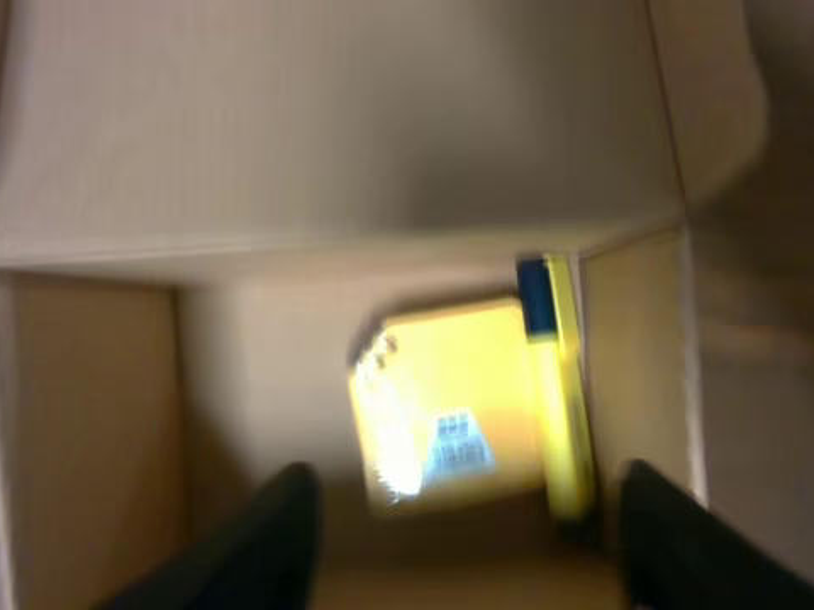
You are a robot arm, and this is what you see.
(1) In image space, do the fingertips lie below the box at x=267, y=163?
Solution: Yes
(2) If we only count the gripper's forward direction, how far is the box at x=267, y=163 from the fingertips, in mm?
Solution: Roughly 82 mm
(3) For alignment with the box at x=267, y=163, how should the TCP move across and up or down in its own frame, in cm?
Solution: Left: 5.5 cm; up: 4.3 cm
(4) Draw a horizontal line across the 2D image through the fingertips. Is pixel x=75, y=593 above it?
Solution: No
